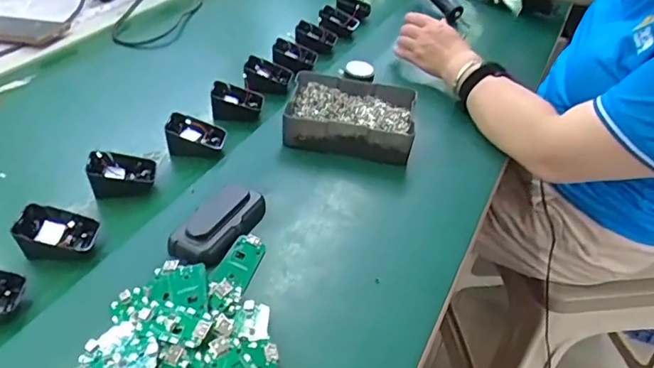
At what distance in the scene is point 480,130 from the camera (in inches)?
27.52

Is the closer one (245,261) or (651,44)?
(245,261)

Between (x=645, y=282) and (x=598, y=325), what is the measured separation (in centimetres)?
10.2

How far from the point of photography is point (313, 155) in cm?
63.8

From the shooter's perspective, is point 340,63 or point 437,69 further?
point 340,63

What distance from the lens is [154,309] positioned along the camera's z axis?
42.3 centimetres

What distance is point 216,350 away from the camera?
15.64 inches

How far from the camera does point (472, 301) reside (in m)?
1.34

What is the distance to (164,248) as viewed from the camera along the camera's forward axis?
49.0cm

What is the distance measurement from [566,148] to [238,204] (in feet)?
1.28

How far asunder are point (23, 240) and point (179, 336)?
0.18 m

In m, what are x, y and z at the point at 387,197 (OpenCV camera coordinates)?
(0.071, 0.016, 0.605)

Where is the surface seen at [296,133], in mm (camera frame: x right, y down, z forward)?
(-38, -62, 629)

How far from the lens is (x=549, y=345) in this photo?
0.84 metres

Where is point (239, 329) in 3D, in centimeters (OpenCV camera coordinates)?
(-7.2, 12.0, 42.4)

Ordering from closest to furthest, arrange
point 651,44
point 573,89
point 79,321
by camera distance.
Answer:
point 79,321 → point 651,44 → point 573,89

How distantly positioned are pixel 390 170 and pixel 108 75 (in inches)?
18.80

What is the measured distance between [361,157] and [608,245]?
1.303 feet

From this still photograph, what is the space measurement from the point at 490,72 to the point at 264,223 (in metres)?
0.38

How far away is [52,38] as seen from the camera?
2.747 ft

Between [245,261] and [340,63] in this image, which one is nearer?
[245,261]

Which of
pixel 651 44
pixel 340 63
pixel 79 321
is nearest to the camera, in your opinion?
pixel 79 321

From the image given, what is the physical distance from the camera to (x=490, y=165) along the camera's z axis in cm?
66.0
